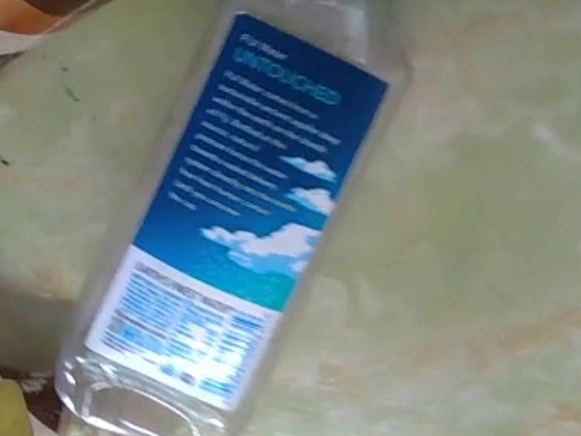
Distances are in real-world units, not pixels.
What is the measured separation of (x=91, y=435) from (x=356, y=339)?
0.273 feet

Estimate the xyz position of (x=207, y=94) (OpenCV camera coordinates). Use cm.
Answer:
(-2.0, -2.9, 15.8)

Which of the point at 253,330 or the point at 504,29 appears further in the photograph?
the point at 504,29

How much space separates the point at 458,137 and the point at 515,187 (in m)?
0.025

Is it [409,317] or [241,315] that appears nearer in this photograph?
[241,315]

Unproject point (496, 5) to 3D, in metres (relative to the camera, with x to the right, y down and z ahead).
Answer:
(0.066, -0.067, 0.202)

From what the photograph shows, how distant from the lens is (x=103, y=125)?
0.702 feet

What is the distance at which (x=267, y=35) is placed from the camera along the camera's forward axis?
153 mm

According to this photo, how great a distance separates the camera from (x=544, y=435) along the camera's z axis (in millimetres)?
225

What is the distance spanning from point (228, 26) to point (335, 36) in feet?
0.084

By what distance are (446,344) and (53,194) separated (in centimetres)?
13.6

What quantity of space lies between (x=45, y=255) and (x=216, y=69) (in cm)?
10.0

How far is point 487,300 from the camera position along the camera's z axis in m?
0.218

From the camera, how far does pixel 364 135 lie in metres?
0.159

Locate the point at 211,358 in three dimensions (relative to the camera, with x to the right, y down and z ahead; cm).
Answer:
(-1.9, 3.4, 16.8)

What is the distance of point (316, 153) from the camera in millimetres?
157

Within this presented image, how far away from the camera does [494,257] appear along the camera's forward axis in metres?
0.216

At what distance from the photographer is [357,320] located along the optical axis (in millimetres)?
221

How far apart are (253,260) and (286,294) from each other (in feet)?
0.040

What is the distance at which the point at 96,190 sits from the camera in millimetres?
218

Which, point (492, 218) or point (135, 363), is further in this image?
point (492, 218)
